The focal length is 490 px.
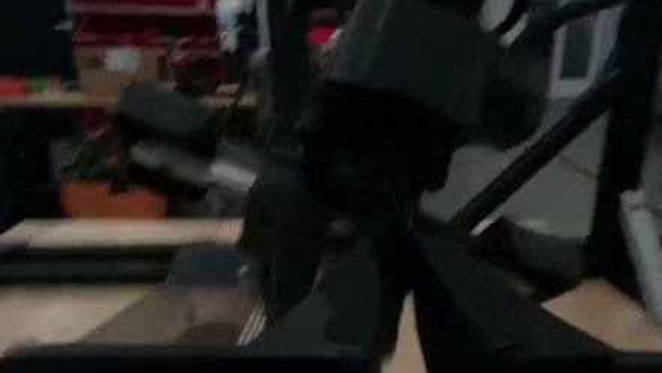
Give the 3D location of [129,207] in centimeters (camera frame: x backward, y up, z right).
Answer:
(-242.0, -10.1, -97.4)

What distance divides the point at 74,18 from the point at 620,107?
3746 mm

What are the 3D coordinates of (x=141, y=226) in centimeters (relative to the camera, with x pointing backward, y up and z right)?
(-66.7, -5.4, -25.2)

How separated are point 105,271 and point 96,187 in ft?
6.724

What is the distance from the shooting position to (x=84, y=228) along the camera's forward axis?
66.4cm

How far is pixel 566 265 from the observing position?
0.582 feet

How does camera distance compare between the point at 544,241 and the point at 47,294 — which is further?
the point at 47,294

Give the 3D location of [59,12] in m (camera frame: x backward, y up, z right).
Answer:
(-3.516, 1.235, -1.925)

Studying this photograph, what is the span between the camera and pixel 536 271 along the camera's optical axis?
0.582ft

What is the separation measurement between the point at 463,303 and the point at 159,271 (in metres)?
0.518

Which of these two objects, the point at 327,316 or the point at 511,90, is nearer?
the point at 327,316

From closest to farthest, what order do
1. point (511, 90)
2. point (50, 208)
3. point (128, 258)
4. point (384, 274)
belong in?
point (384, 274) < point (511, 90) < point (128, 258) < point (50, 208)

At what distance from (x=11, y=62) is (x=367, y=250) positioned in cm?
413.7

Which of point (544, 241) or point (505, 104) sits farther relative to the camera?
point (544, 241)

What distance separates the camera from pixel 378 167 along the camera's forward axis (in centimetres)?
17.4

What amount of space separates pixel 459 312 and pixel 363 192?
108mm

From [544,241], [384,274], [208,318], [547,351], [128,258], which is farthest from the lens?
[128,258]

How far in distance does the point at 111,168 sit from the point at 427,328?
2.591 metres

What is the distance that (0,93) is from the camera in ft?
8.552

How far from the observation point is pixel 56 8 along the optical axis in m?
3.514

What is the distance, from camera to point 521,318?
0.065 metres

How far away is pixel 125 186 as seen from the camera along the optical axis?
95.01 inches

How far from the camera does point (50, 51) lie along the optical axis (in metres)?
3.504
